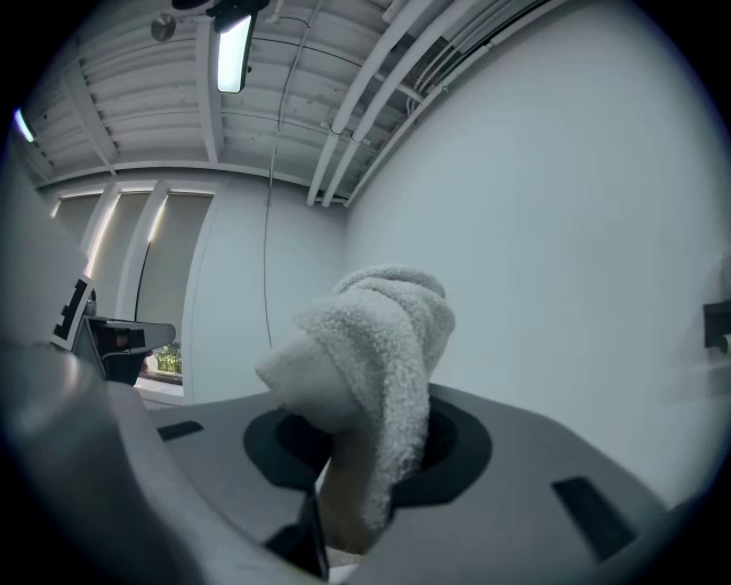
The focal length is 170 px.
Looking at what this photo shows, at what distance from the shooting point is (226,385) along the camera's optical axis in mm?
1175

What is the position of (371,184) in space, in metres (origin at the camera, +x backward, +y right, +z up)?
(-1.440, 0.025, 1.018)

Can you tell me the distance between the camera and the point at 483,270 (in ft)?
1.832

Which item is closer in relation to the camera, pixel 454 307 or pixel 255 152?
pixel 454 307

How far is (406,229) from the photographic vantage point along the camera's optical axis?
0.971 meters

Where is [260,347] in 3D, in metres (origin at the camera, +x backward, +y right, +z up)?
(-1.389, -0.986, -0.490)

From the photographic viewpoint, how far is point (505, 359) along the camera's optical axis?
0.459 m

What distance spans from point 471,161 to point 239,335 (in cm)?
201.5

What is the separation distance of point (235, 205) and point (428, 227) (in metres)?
1.910

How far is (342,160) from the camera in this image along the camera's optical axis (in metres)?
1.241

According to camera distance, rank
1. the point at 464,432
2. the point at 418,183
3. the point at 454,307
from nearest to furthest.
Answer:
the point at 464,432 < the point at 454,307 < the point at 418,183

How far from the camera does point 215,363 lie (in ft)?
3.824

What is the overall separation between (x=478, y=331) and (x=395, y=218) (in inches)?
33.06

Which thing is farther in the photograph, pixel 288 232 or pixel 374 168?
pixel 288 232

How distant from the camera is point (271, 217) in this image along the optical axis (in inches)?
62.95

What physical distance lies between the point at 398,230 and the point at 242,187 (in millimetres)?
1815

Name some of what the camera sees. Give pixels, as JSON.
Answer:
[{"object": "cloth", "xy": [372, 344]}]

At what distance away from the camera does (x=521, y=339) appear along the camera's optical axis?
42.2 cm
